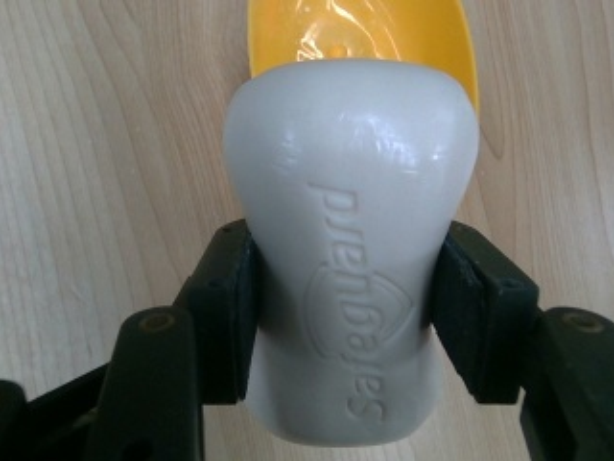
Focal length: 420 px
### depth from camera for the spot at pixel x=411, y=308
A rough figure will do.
Approximately 9 cm

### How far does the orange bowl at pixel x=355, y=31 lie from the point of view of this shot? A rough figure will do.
Approximately 18 cm

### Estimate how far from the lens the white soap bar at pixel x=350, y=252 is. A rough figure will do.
Approximately 8 cm

